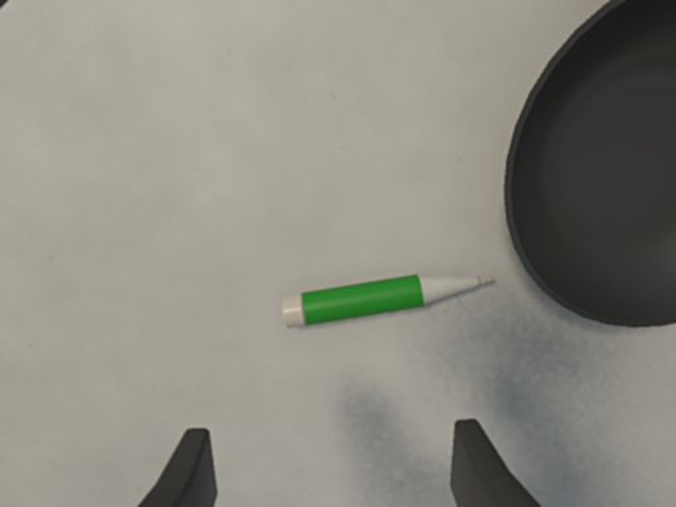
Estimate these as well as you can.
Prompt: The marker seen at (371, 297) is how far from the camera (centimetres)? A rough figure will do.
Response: Looks like 22 centimetres.

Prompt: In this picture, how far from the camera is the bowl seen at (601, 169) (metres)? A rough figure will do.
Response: Estimated at 0.22 metres.

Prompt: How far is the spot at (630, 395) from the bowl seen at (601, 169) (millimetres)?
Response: My estimate is 142 millimetres.

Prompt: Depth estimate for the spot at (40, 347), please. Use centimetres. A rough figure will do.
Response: Roughly 24 centimetres from the viewpoint.

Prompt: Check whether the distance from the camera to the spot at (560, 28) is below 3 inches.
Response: No

